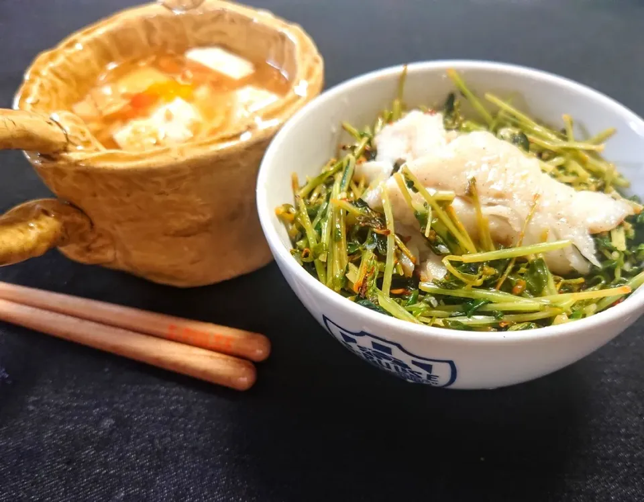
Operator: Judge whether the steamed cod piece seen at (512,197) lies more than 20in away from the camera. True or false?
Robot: False.
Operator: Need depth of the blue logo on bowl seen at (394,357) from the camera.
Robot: Around 10.1in.
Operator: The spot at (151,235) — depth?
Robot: Around 12.5in.
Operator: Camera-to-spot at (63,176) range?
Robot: Around 11.5in.
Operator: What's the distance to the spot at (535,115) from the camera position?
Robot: Around 13.0in.
